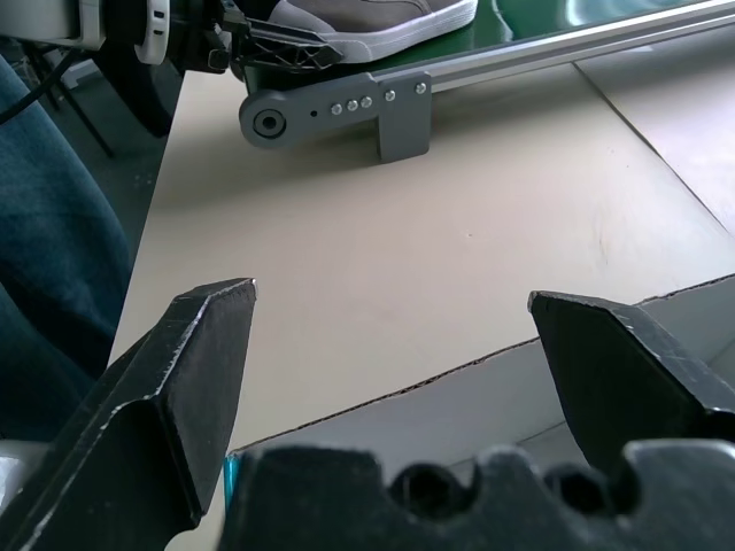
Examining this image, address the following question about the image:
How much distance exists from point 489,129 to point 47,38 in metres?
0.302

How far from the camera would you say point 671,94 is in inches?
15.02

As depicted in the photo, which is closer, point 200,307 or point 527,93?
point 200,307

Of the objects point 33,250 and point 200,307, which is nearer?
point 200,307

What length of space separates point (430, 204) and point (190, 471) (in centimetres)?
27.9

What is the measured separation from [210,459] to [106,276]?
61.5cm

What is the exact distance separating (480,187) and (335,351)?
16.4cm

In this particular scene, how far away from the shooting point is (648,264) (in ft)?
0.895

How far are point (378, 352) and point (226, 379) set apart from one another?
6.83 inches

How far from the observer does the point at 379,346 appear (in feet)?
0.834

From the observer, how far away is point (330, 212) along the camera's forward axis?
32.7 cm

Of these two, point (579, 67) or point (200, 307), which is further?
point (579, 67)

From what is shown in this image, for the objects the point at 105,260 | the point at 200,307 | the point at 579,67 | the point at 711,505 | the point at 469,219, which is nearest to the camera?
the point at 711,505

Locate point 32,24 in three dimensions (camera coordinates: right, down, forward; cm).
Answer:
(-16.9, -12.7, 23.0)

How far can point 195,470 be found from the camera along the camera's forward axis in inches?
2.59

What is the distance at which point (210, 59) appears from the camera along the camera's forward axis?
0.876ft

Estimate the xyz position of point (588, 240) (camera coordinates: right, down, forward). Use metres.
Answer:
(0.144, -0.021, 0.289)

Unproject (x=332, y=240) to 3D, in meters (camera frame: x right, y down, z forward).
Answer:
(-0.021, -0.023, 0.310)

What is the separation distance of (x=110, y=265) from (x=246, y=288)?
1.956ft

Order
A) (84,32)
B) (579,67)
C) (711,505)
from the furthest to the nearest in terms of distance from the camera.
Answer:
(579,67) > (84,32) > (711,505)

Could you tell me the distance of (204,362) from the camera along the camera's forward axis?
0.233 feet

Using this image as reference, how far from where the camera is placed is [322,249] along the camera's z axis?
0.306m

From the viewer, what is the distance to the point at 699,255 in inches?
10.78
